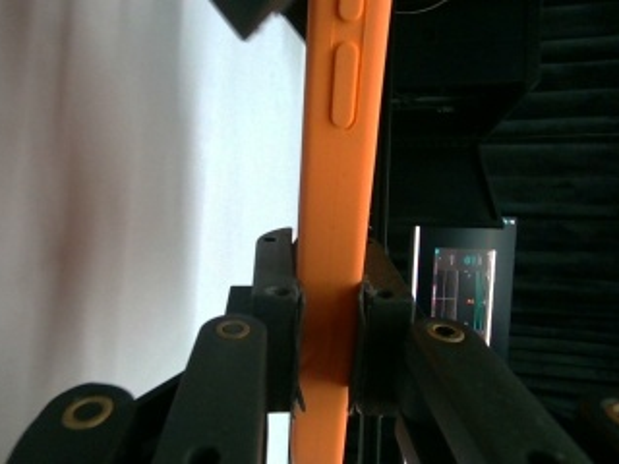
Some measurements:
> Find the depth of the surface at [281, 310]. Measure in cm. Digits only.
7.4
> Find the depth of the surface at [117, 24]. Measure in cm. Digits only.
13.9
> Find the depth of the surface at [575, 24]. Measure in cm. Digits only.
167.6
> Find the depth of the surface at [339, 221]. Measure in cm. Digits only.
7.7
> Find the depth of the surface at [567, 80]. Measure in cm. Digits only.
169.8
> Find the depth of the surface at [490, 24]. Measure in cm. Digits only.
123.5
